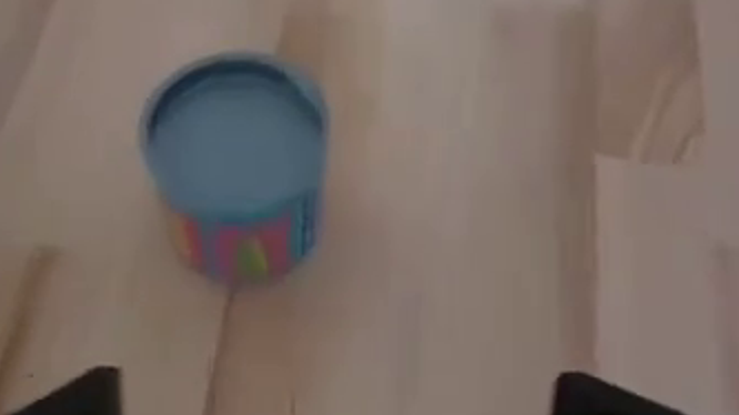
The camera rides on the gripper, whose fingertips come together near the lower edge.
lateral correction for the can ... Left.
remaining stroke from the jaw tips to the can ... 15.3 centimeters.
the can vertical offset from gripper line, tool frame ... 2.7 centimeters up.
